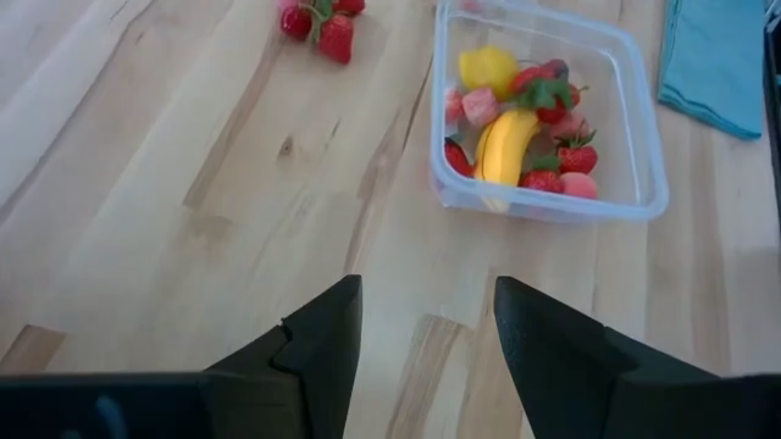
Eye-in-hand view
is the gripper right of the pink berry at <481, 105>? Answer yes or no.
no

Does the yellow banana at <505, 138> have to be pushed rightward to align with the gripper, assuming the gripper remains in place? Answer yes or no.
no

